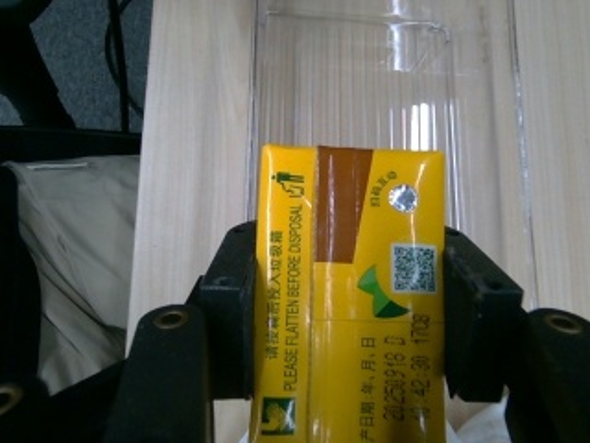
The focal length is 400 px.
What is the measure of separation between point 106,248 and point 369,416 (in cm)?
32.7

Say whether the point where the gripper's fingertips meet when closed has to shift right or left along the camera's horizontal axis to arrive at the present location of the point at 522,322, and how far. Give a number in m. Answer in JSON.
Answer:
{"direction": "right", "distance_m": 0.025}

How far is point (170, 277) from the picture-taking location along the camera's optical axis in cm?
26.6

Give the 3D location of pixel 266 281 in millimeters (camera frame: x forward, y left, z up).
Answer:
(70, 5, -10)

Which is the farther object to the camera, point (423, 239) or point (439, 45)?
point (439, 45)

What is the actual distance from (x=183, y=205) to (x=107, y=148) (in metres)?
0.229

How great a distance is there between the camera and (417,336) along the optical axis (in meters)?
0.070

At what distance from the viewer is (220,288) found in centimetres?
6.3

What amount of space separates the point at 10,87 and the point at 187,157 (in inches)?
11.39

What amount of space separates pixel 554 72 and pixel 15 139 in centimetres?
54.2

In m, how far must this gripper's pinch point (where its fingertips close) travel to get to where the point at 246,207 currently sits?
0.173

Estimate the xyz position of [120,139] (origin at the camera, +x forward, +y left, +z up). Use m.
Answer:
(0.452, 0.196, 0.092)

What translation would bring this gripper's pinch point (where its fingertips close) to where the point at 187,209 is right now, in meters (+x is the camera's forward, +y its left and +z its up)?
(0.163, 0.084, 0.017)

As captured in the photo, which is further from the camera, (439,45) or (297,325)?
(439,45)

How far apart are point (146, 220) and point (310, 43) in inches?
7.07

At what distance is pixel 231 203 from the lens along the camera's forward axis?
0.913 ft

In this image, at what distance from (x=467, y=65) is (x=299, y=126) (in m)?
0.146

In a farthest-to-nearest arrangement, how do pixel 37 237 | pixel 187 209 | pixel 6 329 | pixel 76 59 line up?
pixel 76 59
pixel 37 237
pixel 6 329
pixel 187 209

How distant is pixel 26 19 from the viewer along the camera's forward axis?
256 millimetres

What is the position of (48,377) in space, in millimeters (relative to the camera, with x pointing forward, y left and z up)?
(322, 198, -125)

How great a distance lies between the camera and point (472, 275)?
0.065 meters

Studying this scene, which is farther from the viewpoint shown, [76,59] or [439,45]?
[76,59]

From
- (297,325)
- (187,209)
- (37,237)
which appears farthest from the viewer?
(37,237)

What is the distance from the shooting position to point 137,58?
3.142 feet

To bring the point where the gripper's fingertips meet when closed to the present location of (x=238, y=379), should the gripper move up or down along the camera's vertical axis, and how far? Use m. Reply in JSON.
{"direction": "down", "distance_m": 0.018}

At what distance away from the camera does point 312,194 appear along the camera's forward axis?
0.073 meters

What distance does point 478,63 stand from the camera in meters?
0.317
